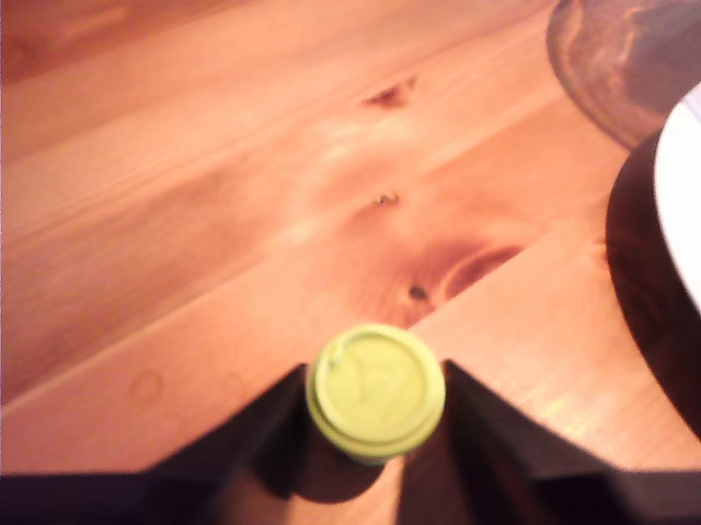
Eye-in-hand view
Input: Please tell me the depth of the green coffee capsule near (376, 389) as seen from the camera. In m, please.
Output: 0.107
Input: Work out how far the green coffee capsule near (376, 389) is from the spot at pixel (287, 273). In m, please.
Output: 0.067
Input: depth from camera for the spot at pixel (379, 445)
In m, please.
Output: 0.101
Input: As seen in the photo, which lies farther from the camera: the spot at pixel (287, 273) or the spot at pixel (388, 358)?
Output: spot at pixel (287, 273)
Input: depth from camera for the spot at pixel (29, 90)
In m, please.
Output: 0.211
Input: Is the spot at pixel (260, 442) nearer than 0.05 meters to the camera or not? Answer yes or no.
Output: No
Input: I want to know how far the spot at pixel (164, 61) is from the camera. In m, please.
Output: 0.223
